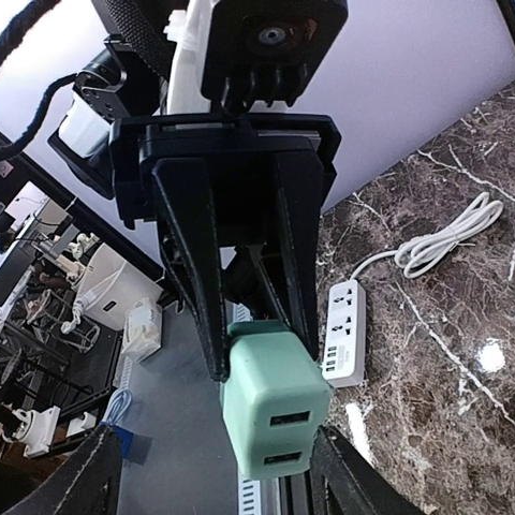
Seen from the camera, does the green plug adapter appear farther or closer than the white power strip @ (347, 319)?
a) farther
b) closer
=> b
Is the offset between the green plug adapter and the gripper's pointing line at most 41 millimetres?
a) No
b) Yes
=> b
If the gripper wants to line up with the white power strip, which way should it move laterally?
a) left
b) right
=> b
